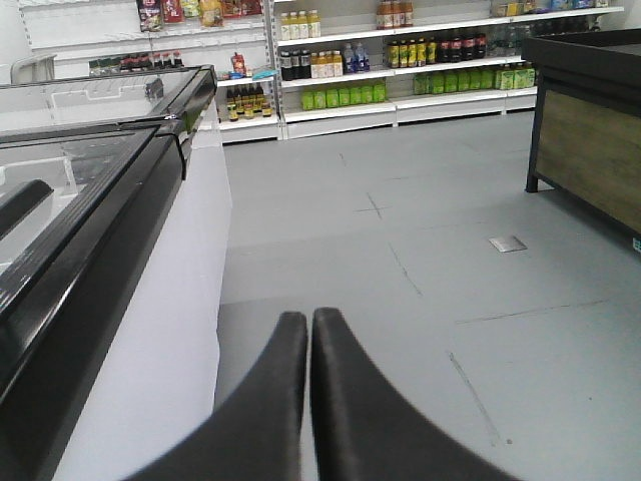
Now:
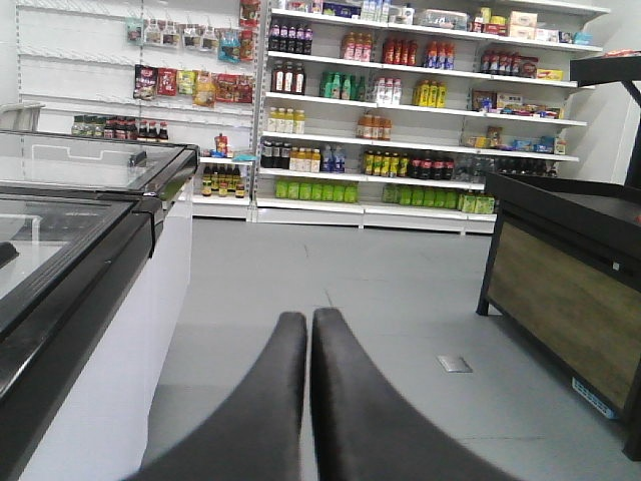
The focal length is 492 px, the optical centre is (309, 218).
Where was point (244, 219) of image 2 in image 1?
[276, 138]
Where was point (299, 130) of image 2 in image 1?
[316, 33]
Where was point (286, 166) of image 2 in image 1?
[309, 75]
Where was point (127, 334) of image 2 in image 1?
[177, 254]
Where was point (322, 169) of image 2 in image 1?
[345, 71]
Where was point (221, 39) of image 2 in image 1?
out of view
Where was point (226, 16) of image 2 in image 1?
out of view
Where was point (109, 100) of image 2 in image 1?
[119, 39]
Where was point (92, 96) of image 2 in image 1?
[101, 38]
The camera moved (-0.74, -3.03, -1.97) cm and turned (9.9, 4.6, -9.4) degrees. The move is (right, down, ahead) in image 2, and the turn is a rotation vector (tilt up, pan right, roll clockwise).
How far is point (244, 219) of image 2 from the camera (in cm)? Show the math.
Same point in image 1: (276, 138)
Lens distortion: small
Without the rotation = (276, 138) rotated by (-9.9, -4.6, 9.4) degrees = (243, 216)
Parallax in y = 216 - 219 = -3 px, too small to triangulate
Depth ≈ 400.0 cm
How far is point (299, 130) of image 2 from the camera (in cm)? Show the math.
Same point in image 1: (316, 33)
Lens distortion: small
Without the rotation = (316, 33) rotated by (-9.9, -4.6, 9.4) degrees = (299, 125)
Parallax in y = 125 - 130 = -5 px, too small to triangulate
Depth ≈ 392.7 cm
